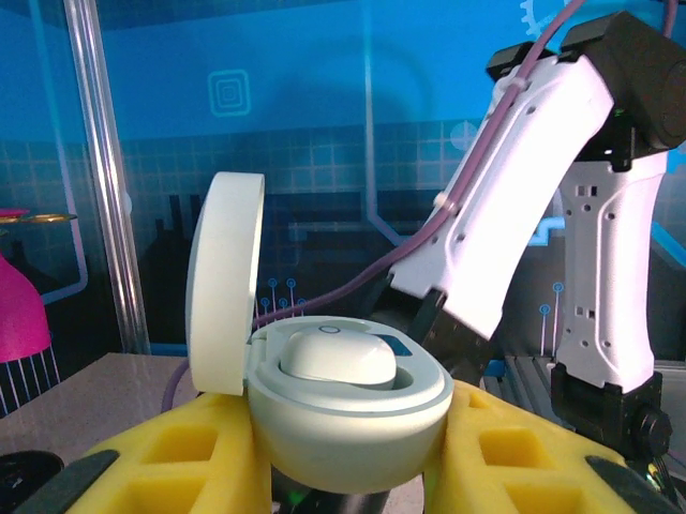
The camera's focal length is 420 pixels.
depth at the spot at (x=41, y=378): 67.7 centimeters
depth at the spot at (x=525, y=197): 25.4 centimeters
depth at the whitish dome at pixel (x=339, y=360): 7.2 centimeters
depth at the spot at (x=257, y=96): 71.9 centimeters
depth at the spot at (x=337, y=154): 71.2 centimeters
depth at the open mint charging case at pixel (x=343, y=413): 6.3 centimeters
